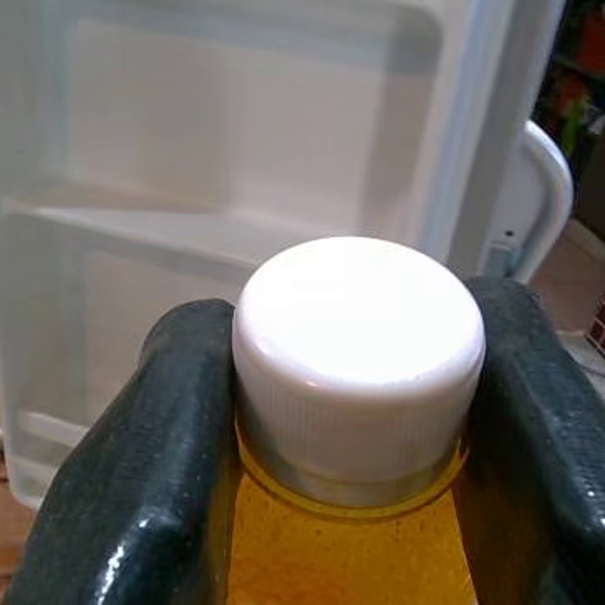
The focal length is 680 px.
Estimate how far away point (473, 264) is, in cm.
48.5
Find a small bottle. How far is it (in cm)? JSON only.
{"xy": [358, 338], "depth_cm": 7.1}
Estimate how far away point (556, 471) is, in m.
0.061
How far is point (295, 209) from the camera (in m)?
0.533
